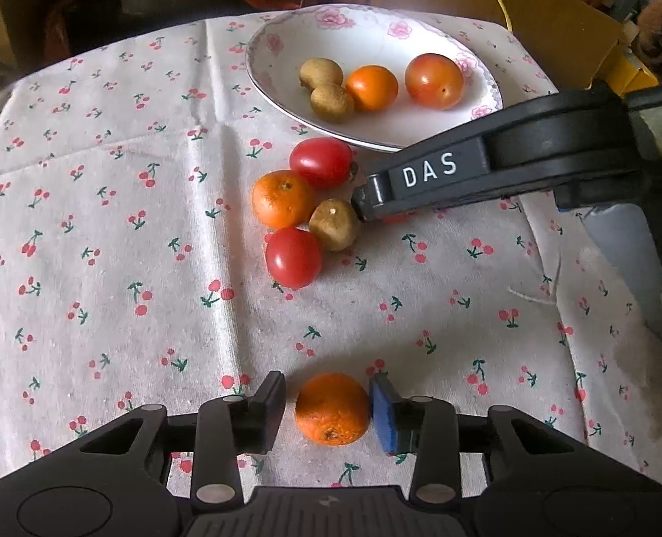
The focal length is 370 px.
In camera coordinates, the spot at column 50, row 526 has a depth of 3.7 centimeters.
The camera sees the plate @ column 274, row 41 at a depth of 23.7 centimeters.
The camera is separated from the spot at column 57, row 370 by 14.7 centimeters.
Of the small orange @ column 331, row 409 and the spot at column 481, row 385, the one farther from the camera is the spot at column 481, row 385.
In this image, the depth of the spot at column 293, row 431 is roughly 15.6 centimeters.
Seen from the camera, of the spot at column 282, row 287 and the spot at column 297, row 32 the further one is the spot at column 297, row 32.
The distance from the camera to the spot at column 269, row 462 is 14.8 centimeters.
